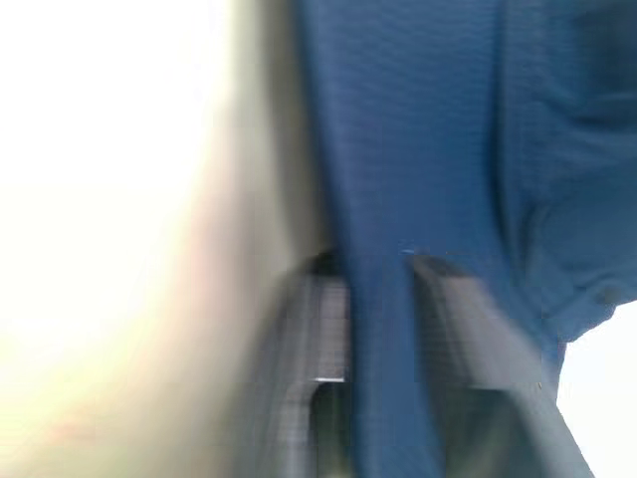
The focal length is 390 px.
Would you say the spot at (477, 350) is behind the spot at (520, 269), depth-wise, from the camera's view? (Y/N)
N.
Estimate how far from the lens the spot at (251, 100) is.
81 mm.
Please tell me the depth of the spot at (302, 295) as seen from the camera.
71 mm.
Would you say the spot at (254, 81) sits under 170 mm away from the camera? (Y/N)
Y.
Estimate the camera's range to the spot at (273, 231).
87 mm.
Can you tell how far the spot at (197, 232) is from the camera?
81 mm.
